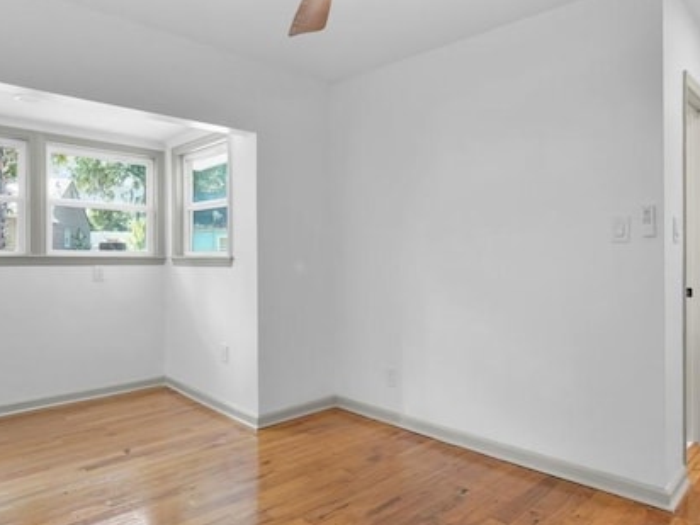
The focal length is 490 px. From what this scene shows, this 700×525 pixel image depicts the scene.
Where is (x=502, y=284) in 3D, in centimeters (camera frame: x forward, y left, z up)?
(291, -90, -13)

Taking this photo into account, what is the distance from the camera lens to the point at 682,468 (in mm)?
2490

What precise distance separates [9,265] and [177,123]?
1996 millimetres

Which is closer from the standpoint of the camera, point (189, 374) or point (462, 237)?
point (462, 237)

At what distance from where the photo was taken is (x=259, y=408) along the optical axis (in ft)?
11.4

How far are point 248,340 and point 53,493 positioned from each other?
4.81 feet

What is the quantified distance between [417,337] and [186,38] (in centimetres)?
244

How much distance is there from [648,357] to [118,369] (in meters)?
4.11

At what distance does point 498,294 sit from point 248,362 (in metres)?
1.83

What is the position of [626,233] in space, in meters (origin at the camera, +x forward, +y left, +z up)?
(2.43, -1.36, 0.14)

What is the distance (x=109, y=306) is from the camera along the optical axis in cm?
439

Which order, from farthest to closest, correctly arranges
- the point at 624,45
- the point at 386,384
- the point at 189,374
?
the point at 189,374, the point at 386,384, the point at 624,45

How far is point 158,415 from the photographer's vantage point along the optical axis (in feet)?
12.4

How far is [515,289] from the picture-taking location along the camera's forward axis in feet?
9.33

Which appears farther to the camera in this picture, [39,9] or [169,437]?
[169,437]

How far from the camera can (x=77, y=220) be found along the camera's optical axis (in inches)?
171

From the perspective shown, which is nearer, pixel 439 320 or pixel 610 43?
pixel 610 43

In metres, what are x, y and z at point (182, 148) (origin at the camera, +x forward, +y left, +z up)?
(4.46, 1.51, 1.02)

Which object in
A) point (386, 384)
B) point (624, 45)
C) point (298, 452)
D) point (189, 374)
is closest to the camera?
point (624, 45)

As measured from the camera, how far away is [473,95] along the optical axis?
10.0 feet

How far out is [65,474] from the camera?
273 cm

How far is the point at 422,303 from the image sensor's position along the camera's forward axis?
3338 millimetres

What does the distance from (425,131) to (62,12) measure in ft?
7.15
